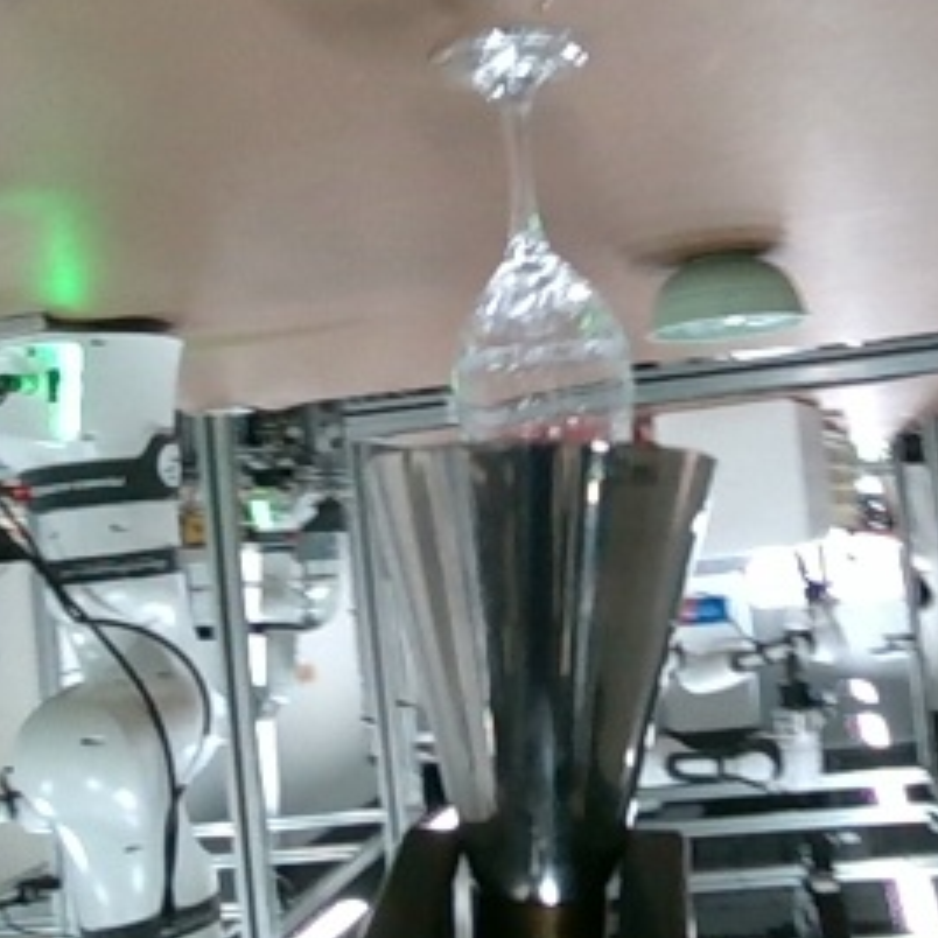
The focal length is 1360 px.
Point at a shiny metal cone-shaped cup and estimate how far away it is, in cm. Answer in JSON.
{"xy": [537, 561], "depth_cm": 13.9}
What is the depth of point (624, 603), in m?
0.143
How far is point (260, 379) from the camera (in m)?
1.555
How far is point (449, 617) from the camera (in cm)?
14.2
